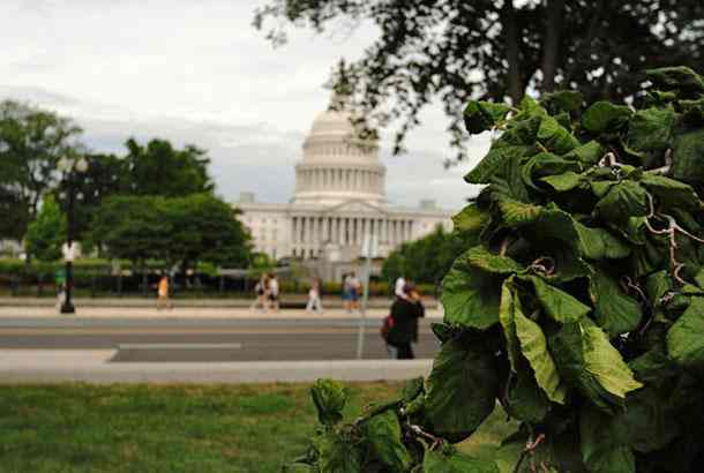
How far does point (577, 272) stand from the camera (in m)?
1.36

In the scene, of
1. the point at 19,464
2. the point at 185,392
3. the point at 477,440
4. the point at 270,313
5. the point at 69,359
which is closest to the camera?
the point at 19,464

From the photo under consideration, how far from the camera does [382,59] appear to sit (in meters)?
16.1

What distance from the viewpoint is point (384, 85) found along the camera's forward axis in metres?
16.4

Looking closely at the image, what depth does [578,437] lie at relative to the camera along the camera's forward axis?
1.47 metres

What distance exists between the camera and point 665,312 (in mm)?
1489

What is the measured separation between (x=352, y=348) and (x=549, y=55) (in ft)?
29.7

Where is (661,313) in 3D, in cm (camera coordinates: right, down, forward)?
(57, 14, 149)

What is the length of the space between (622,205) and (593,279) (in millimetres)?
142

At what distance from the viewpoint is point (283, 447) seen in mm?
7840

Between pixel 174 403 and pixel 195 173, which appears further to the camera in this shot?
pixel 195 173

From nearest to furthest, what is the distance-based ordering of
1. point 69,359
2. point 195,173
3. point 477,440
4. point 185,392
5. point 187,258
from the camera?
point 477,440 → point 185,392 → point 69,359 → point 187,258 → point 195,173

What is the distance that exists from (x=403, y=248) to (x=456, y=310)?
173 ft

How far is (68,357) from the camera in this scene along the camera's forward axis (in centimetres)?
1617

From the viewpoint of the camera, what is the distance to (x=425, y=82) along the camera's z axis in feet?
52.4

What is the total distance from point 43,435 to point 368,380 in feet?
18.0

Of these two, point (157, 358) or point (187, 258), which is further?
point (187, 258)

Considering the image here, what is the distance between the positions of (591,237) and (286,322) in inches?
1025

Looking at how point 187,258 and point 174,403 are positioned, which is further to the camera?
point 187,258

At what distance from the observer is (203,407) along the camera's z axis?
9.81 metres

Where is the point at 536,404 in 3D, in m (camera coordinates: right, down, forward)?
(0.31, 0.28, 1.34)

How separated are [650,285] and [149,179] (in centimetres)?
8099

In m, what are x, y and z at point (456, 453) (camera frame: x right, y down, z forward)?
(0.19, 0.40, 1.49)
